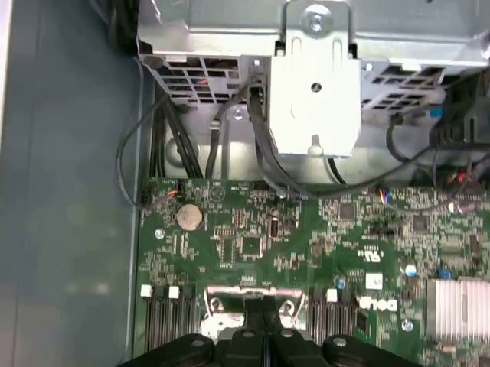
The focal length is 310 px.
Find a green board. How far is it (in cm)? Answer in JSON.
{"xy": [253, 245], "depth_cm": 23.7}
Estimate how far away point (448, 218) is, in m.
0.237
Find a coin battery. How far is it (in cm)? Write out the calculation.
Position in the image: (189, 216)
Endpoints: (179, 226), (199, 207)
Apparent size = sqrt((199 - 179)**2 + (226 - 207)**2) = 28 px
True size ~ 2.1 cm
Depth = focal length * true size / apparent size = 310 * 2.1 / 28 = 23.2 cm
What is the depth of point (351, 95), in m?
0.160
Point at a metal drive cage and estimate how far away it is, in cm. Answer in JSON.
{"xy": [314, 92], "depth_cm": 16.0}
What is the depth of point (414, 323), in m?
0.233
